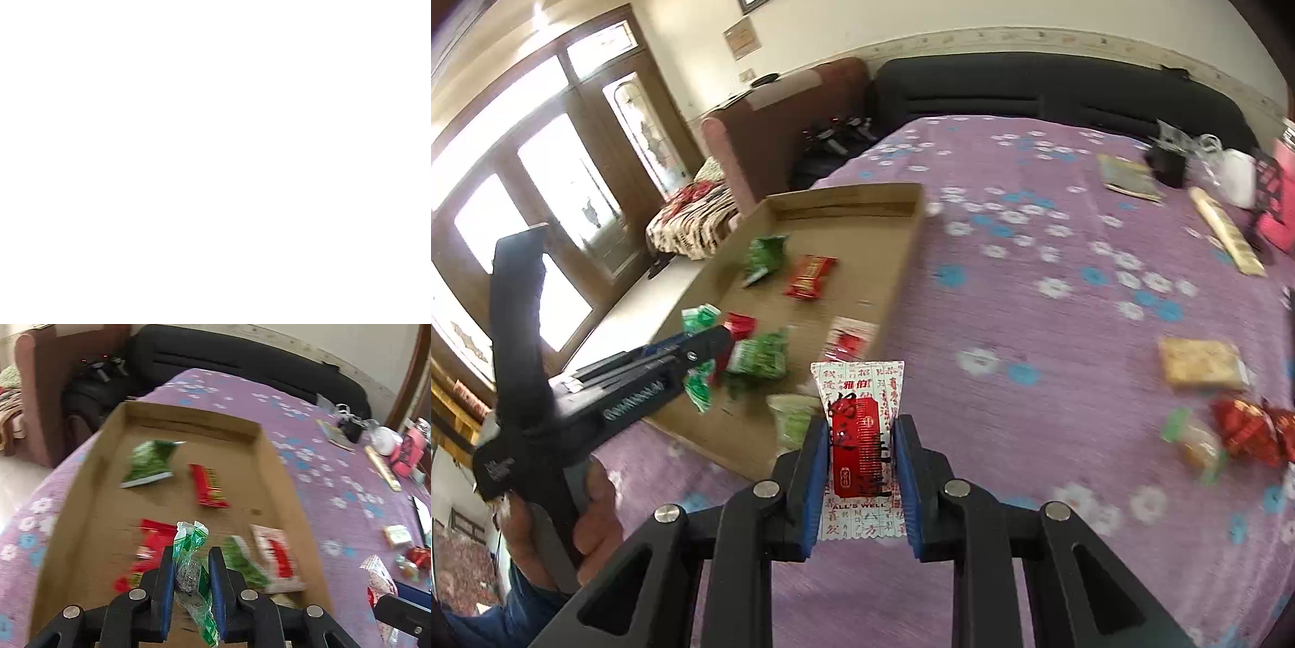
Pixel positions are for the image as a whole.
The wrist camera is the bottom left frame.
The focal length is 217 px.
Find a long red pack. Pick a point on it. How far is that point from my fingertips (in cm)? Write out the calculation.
Where the fingertips would meet: pixel (190, 552), depth ≈ 13.1 cm
Long red pack: pixel (208, 487), depth ≈ 20.9 cm
Ahead = object depth − fingertip depth = 20.9 − 13.1 = 7.8 cm
Right of the fingertips ≈ 1.7 cm
Down from the fingertips ≈ -4.3 cm
Distance = √(ahead² + right² + down²) = √(7.8² + 1.7² + (-4.3)²) = 9.1 cm
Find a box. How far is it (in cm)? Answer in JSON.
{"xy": [275, 464], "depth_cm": 25.0}
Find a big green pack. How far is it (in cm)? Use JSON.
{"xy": [149, 462], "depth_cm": 20.2}
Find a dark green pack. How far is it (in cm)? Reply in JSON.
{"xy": [241, 563], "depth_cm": 15.2}
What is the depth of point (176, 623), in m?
0.14
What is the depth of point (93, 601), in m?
0.14
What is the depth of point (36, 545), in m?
0.15
